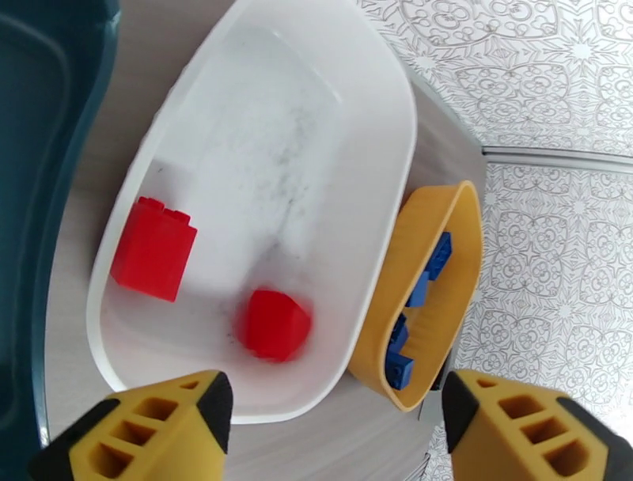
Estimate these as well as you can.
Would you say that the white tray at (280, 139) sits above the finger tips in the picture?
Yes.

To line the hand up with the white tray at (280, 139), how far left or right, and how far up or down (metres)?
Left by 0.032 meters, then up by 0.042 meters.

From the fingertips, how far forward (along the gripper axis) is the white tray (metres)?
0.167 meters.

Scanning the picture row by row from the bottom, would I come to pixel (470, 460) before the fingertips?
Yes.

